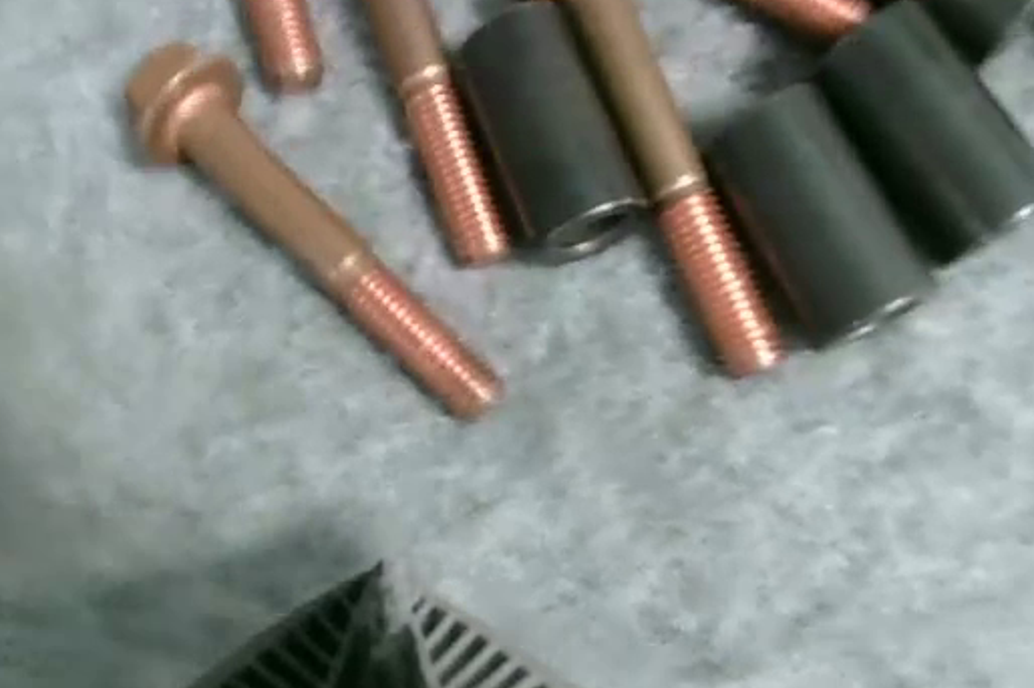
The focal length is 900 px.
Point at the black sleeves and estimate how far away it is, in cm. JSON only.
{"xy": [546, 131], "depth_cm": 12.7}
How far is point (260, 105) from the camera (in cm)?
14.8
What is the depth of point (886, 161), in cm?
12.3
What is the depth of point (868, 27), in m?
0.121
